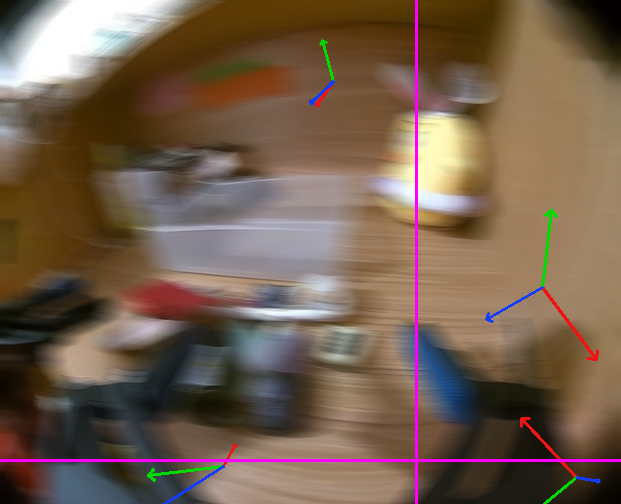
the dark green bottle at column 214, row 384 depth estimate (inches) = 4.8
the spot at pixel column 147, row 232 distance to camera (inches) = 10.4
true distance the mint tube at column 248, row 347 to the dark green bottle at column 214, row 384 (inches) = 2.1
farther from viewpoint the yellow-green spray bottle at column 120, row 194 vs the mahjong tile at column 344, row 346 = yellow-green spray bottle
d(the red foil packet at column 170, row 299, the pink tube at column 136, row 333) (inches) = 2.3
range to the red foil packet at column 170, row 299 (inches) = 8.0
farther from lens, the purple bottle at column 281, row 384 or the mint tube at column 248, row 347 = mint tube
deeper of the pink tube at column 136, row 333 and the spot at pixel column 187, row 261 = spot at pixel column 187, row 261
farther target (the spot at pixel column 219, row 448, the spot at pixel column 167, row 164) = spot at pixel column 167, row 164
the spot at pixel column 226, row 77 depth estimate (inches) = 14.2
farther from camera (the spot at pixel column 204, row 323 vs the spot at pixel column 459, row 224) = spot at pixel column 459, row 224
